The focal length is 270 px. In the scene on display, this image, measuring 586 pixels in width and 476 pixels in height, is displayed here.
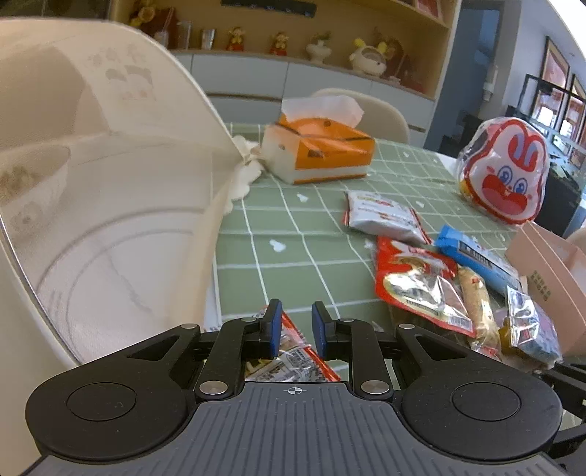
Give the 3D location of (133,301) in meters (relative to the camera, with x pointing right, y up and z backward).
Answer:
(-0.112, -0.042, -0.166)

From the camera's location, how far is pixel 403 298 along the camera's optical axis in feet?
0.614

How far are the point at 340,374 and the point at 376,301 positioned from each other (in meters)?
0.076

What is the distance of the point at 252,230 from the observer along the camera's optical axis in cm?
26.2

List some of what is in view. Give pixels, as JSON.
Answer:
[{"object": "small red-edged packet", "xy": [293, 357]}]

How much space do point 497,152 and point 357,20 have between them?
126.6cm

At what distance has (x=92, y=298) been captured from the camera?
0.526 feet

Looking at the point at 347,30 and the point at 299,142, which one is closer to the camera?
the point at 299,142

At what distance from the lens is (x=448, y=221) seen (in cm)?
37.4

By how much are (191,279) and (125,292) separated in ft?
0.174

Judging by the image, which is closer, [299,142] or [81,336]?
[81,336]

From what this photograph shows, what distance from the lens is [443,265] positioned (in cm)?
24.1

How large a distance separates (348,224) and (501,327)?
19.6 centimetres

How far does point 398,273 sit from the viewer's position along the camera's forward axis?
0.212 metres

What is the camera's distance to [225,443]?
42mm

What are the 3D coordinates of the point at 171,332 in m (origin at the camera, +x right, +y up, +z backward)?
(-0.043, -0.032, -0.086)

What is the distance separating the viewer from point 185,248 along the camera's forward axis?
21.9 centimetres

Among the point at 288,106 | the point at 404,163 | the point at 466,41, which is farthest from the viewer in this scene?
the point at 466,41
